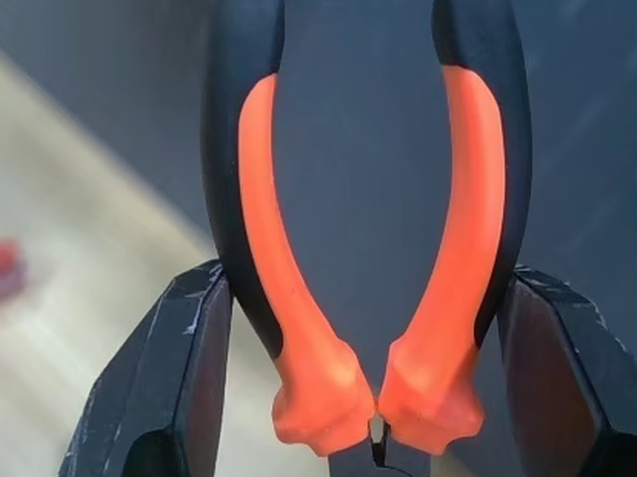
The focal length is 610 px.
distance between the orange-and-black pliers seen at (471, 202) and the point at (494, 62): 0.026 metres
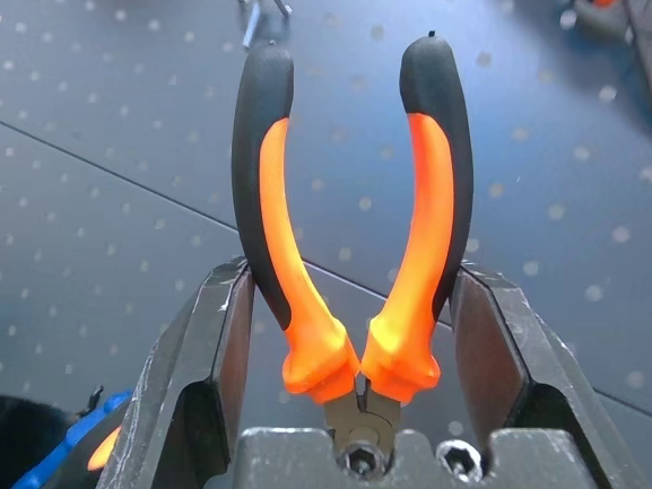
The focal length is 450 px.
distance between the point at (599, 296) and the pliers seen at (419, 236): 0.110 metres
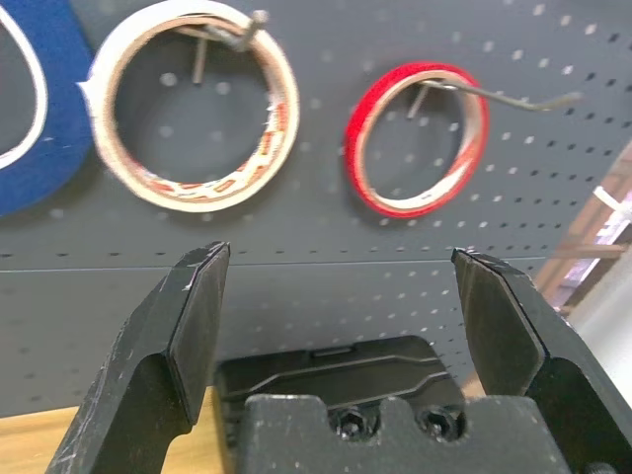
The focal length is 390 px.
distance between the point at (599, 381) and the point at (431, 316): 0.301 metres
